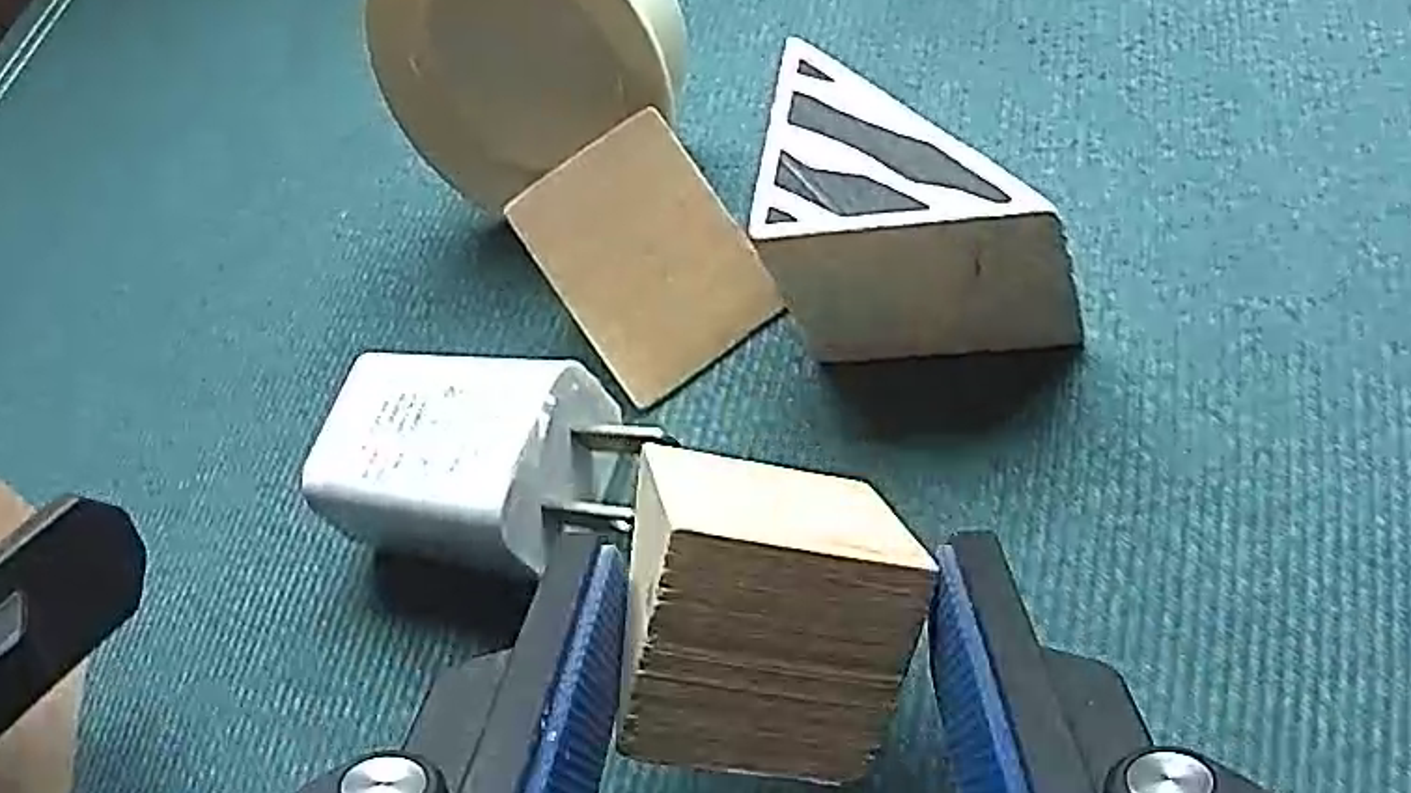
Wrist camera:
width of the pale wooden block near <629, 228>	0.029 m
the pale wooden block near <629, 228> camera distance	0.181 m
